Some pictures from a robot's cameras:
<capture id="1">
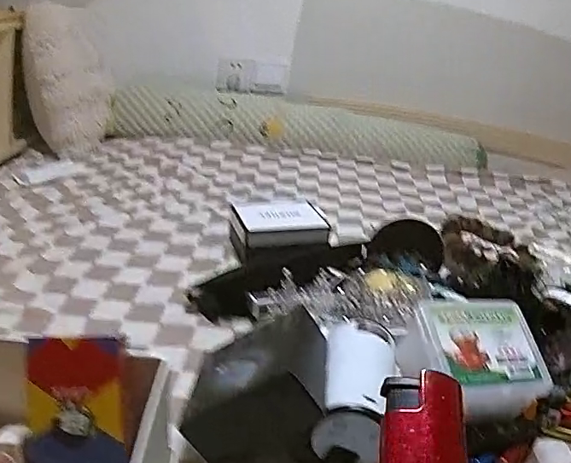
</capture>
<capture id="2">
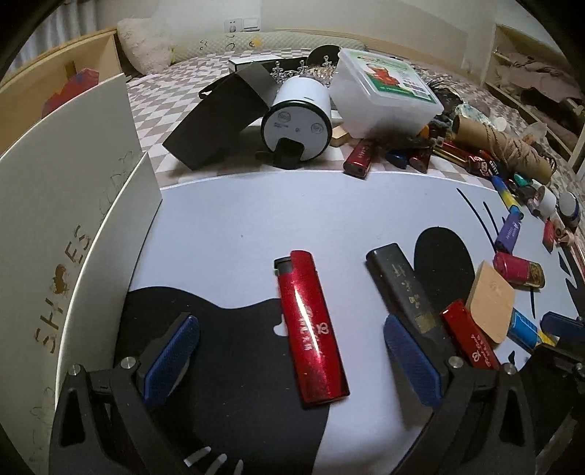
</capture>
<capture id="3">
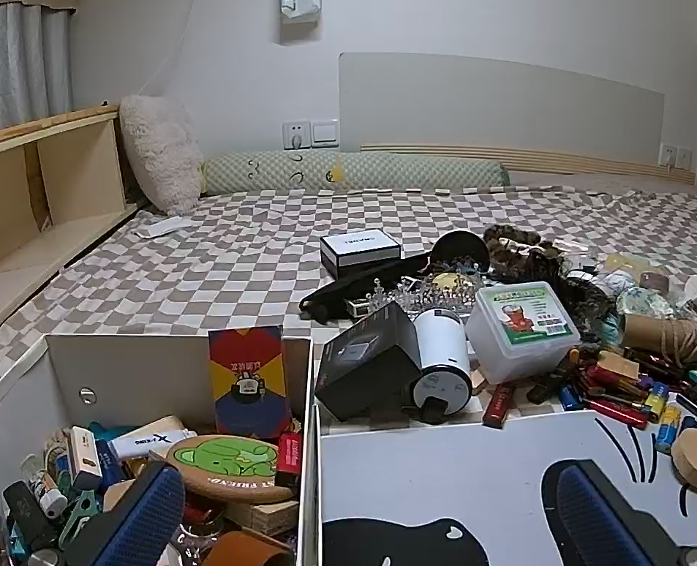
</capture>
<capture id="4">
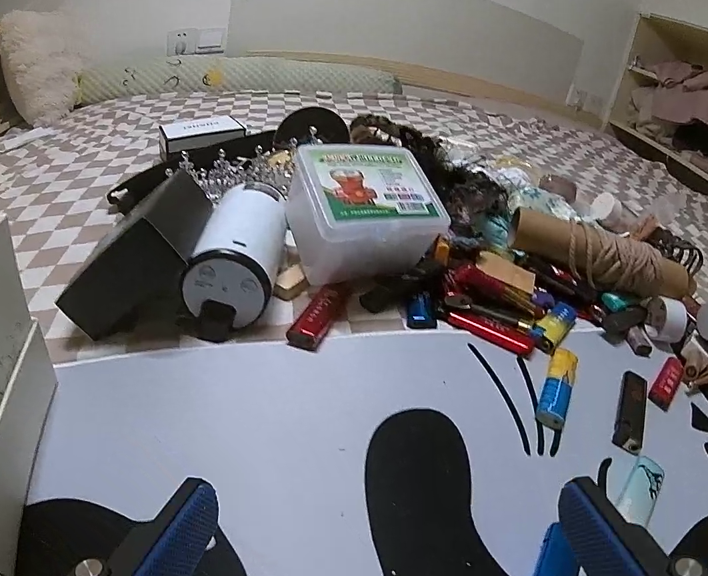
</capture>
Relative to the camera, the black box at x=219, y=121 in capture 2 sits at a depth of 15.7 cm.
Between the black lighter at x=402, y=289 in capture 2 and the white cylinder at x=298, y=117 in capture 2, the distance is 15.0 cm.
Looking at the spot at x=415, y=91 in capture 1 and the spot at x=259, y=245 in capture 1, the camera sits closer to the spot at x=259, y=245 in capture 1.
